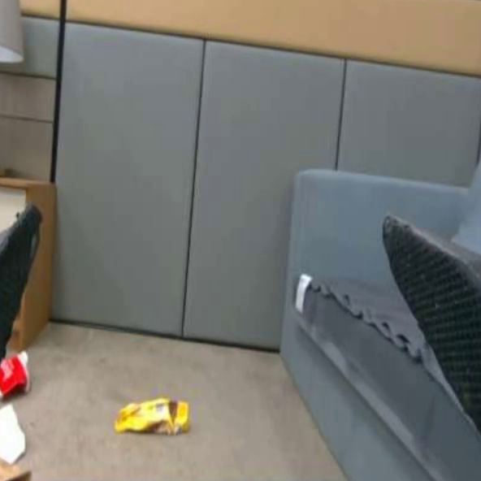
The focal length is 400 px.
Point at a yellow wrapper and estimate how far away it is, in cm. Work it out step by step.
Location: (154, 416)
Endpoints: (118, 414), (189, 417)
Size in pixels = √((189 − 118)² + (417 − 414)²) = 71 px
Physical size ≈ 17.8 cm
Depth = focal length × physical size / size in pixels = 400 × 17.8 / 71 = 100.3 cm
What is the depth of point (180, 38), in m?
1.53
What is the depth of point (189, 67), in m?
1.54
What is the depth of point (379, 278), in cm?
136.2
